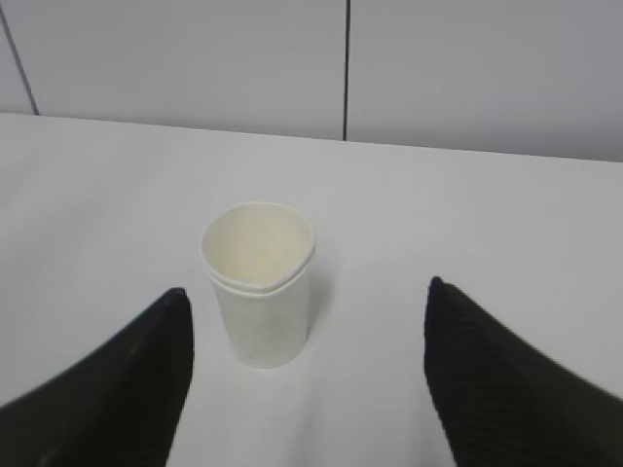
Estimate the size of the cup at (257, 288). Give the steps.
True size ≈ 10.6 cm
Edges: (257, 202), (257, 367)
Size in pixels = 367 - 202 = 165 px
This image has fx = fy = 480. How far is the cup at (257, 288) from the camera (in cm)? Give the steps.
Depth = focal length · true size / size in pixels = 480 · 10.6 / 165 = 30.8 cm
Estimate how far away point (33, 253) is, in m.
0.408
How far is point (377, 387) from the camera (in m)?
0.300
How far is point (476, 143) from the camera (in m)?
0.560
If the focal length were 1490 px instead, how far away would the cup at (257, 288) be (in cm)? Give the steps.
Depth = focal length · true size / size in pixels = 1490 · 10.6 / 165 = 95.7 cm
